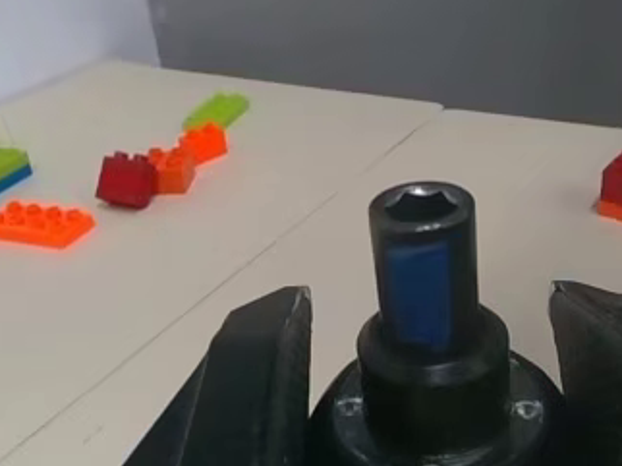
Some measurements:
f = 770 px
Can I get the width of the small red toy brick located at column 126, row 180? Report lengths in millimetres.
I'd say 34 mm.
